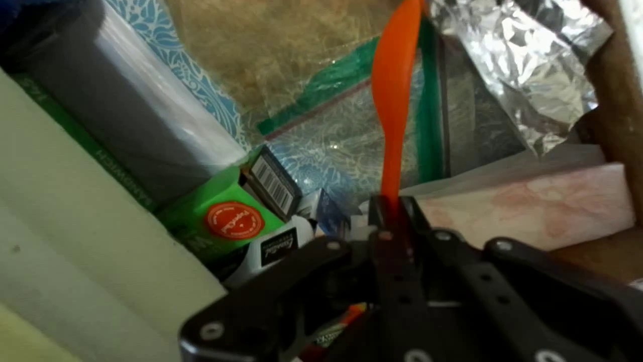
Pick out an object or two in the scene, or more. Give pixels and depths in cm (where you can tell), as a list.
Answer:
- wrapped packet (543, 205): 21.5 cm
- orange spoon (393, 95)
- green box (226, 221): 23.5 cm

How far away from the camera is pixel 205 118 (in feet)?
0.848

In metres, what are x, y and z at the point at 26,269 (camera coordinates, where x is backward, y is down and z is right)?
(-0.119, 0.028, -0.096)

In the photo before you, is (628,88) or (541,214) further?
(541,214)

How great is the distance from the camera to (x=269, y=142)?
262 millimetres

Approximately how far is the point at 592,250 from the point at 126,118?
0.323 meters

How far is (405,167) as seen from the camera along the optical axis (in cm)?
26.1

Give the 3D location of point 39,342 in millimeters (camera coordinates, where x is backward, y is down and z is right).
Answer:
(-110, 47, -84)

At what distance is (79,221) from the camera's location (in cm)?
14.8

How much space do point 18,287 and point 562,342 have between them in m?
0.147

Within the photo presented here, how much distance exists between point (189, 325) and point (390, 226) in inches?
3.09

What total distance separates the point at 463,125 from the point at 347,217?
0.108 metres

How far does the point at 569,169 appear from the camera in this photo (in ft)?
0.653

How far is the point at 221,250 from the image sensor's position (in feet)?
0.831

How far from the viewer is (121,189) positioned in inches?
7.11

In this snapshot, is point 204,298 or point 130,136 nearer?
point 204,298

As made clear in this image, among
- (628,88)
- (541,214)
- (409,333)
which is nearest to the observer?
(409,333)

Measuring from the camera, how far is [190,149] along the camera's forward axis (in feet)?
0.888
